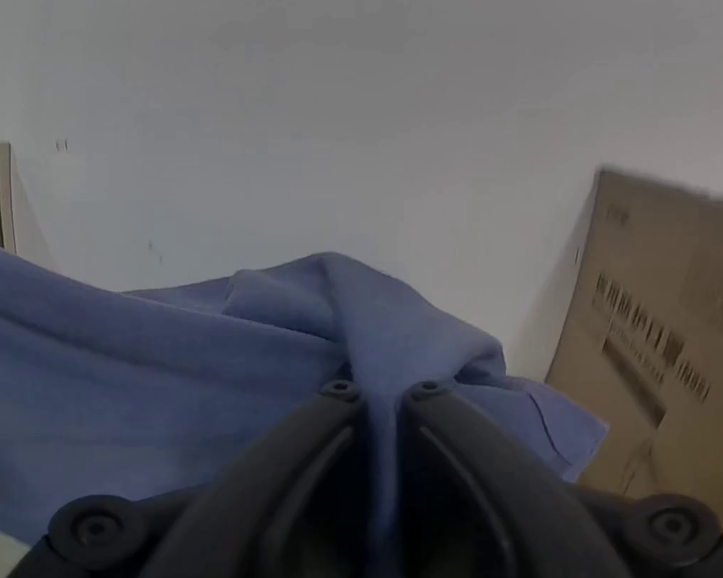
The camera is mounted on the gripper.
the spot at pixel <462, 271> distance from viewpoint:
0.800 metres
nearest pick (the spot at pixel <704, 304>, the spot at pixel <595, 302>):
the spot at pixel <704, 304>
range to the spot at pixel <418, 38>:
0.638 metres
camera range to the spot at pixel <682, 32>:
0.524 metres
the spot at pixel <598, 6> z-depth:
0.546 metres
